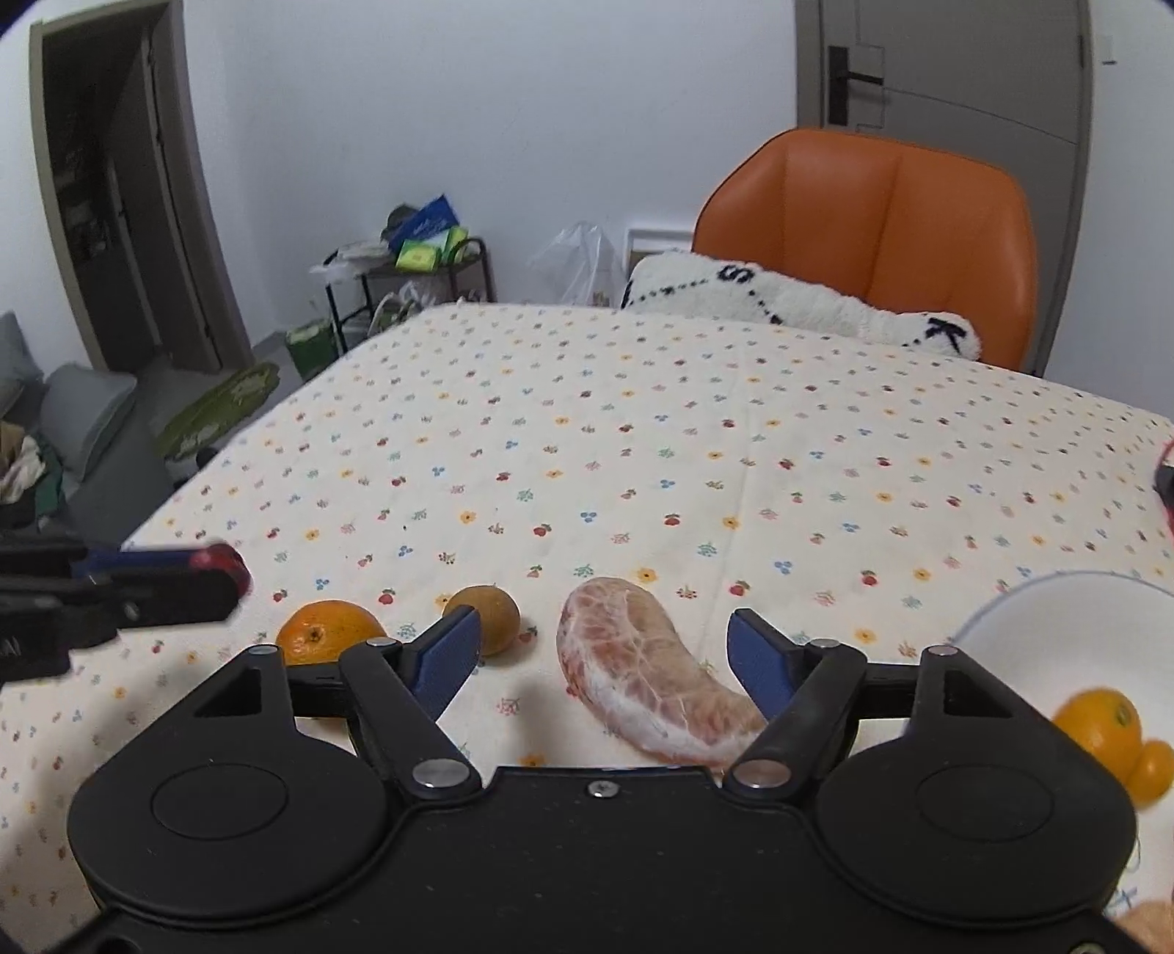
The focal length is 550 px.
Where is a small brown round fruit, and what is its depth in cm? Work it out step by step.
Position in the image: (499, 614)
Endpoints: (462, 590), (512, 642)
Span in the image = √((512 − 462)² + (642 − 590)²) = 72 px
Real span ≈ 2.5 cm
Distance from the camera = focal length × real span ÷ span in the image = 550 × 2.5 ÷ 72 = 19.1 cm
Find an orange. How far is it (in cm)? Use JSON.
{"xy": [323, 627], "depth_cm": 15.8}
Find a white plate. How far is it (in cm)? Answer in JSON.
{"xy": [1033, 641], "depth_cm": 13.8}
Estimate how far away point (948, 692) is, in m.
0.074
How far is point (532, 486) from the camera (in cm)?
26.6
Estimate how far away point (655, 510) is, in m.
0.247
